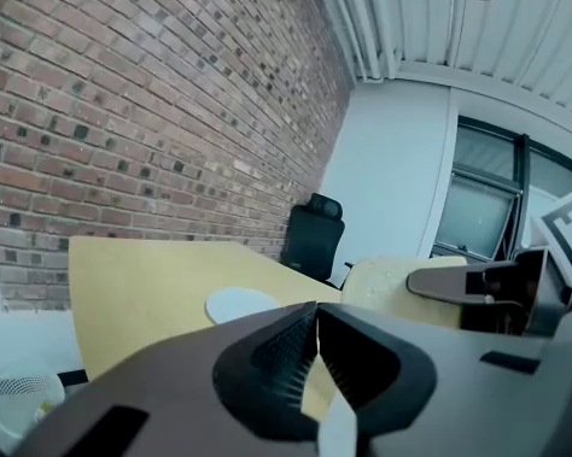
[request] The plate near x=241, y=303 is how far from the camera? Roughly is fine.
[reply] 387 mm
[request] From where the camera is, is the spot at pixel x=185, y=326 the more distant one compared to the spot at pixel x=275, y=353? Reply YES or NO.
[reply] YES
[request] Work out how far the spot at pixel x=163, y=223 is from the camera's viewpoint. Roughly is fine.
[reply] 740 mm
[request] What's the depth of the spot at pixel x=200, y=308 in this frame? Roughly is fine.
[reply] 339 mm
[request] What depth would a depth sensor at the camera report for the spot at pixel x=255, y=156? Roughly is fine.
[reply] 1023 mm
[request] Estimate depth: the spot at pixel x=270, y=85. Roughly is fine.
[reply] 885 mm
[request] Please give distance of the spot at pixel x=200, y=308 from the plate near x=241, y=303. Roughly is fine.
[reply] 86 mm
